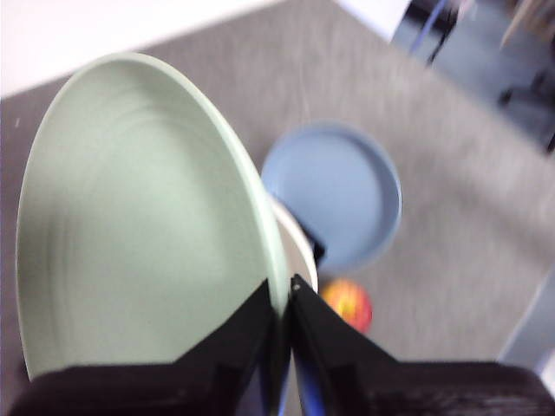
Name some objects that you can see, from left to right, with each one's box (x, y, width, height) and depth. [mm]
- blue plate: [262, 123, 140, 150], 515 mm
- black plastic object: [295, 217, 31, 51], 507 mm
- red apple: [322, 278, 50, 55], 486 mm

